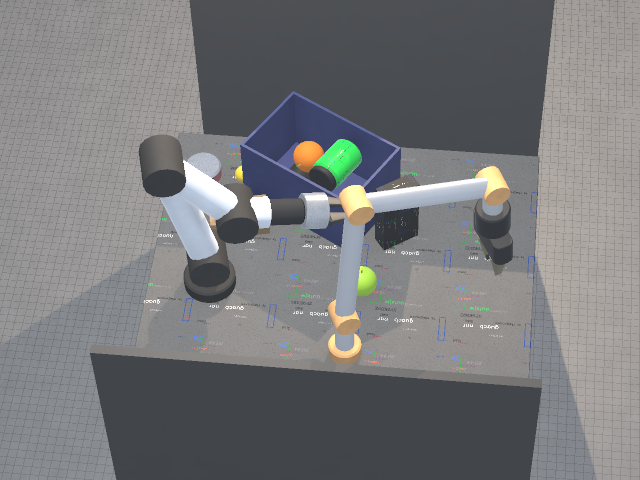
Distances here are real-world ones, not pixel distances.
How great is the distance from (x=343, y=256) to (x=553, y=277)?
4.543 ft

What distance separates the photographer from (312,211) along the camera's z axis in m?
3.910

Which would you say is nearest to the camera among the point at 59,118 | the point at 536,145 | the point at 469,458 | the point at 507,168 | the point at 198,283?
the point at 469,458

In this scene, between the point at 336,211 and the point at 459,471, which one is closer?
the point at 459,471

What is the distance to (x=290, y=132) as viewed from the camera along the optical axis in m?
4.302

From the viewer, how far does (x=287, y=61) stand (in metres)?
4.593

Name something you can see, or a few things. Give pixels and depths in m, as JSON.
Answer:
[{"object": "jar", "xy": [336, 164], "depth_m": 4.115}]

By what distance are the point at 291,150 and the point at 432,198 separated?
77.2cm

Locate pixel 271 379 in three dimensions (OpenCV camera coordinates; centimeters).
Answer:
(-9.4, 27.1, 358.4)

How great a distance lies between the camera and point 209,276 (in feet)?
13.142

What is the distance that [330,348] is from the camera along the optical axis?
3946 millimetres

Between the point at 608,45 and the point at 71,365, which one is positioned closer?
the point at 71,365

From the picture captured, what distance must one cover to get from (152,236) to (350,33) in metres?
0.932

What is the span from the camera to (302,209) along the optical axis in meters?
3.915

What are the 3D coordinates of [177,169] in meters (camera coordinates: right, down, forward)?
(-0.288, -0.142, 3.722)

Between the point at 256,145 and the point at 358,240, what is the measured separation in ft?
2.016

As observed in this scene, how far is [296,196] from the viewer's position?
412.8 cm

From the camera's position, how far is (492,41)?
4460mm
